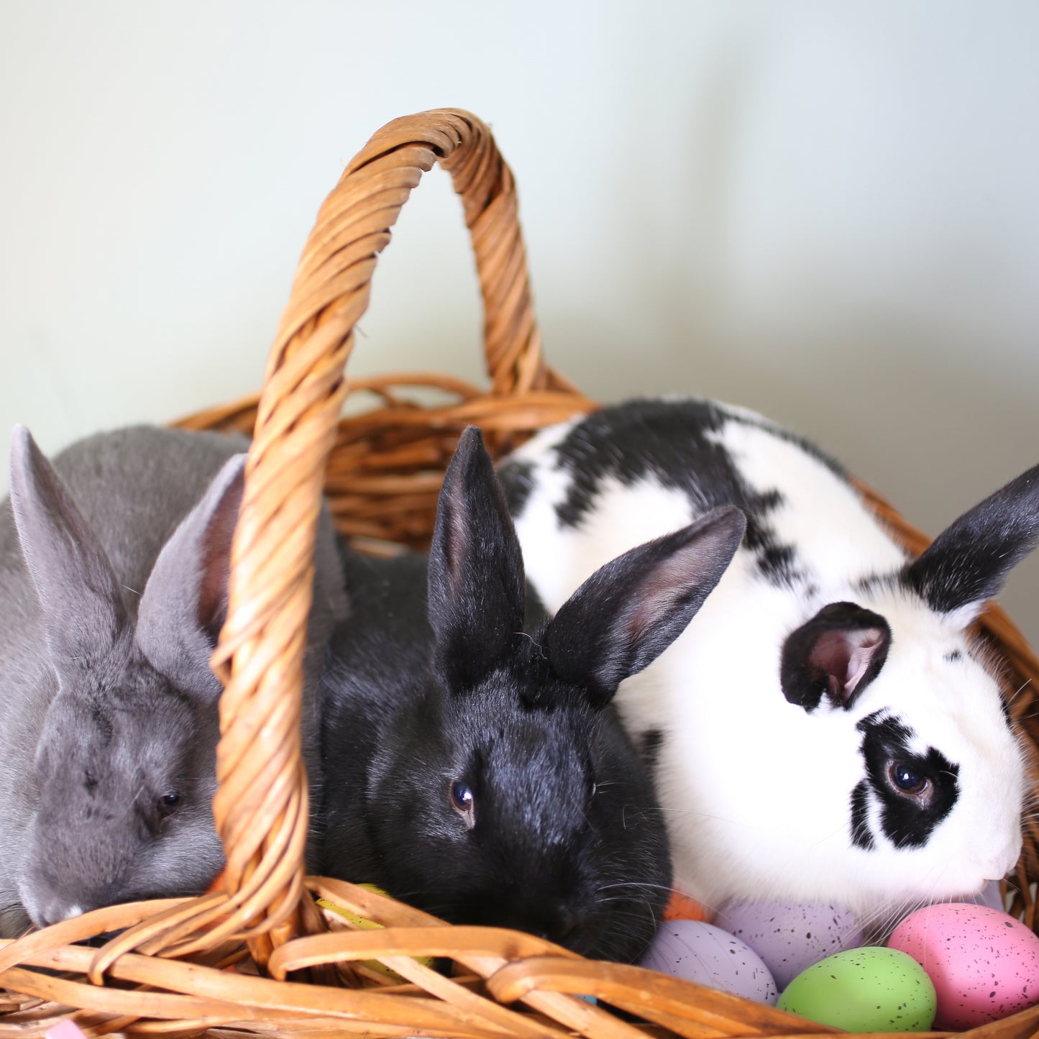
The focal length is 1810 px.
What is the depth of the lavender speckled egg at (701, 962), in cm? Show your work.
Edges: (647, 952), (778, 992)
Real size ≈ 5.3 cm
Apparent size = √((778 - 647)² + (992 - 952)²) = 137 px
Distance = focal length × real size / apparent size = 1810 × 5.3 / 137 = 70.0 cm
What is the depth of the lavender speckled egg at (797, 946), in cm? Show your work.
Edges: (713, 923), (859, 923)
Real size ≈ 5.9 cm
Apparent size = 859 - 713 = 146 px
Distance = focal length × real size / apparent size = 1810 × 5.9 / 146 = 73.1 cm
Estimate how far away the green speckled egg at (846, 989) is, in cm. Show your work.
Edges: (776, 1002), (936, 1002)
Real size ≈ 5.8 cm
Apparent size = 936 - 776 = 160 px
Distance = focal length × real size / apparent size = 1810 × 5.8 / 160 = 65.6 cm
